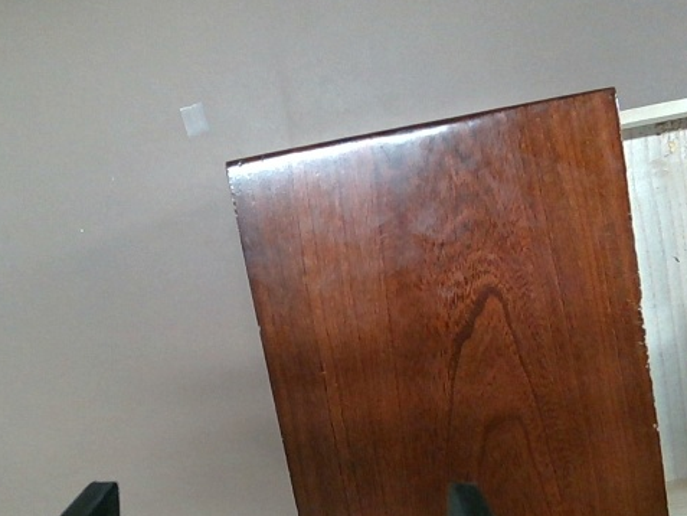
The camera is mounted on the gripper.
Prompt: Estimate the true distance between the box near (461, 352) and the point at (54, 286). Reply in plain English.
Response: Roughly 17.1 inches.

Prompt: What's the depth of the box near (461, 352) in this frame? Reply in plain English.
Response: It's roughly 14.8 inches from the lens.

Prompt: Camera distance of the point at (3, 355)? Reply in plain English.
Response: Roughly 22.8 inches from the viewpoint.

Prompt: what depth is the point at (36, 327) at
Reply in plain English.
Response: I'd say 22.8 inches.

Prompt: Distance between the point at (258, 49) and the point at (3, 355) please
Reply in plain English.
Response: It's about 16.6 inches.

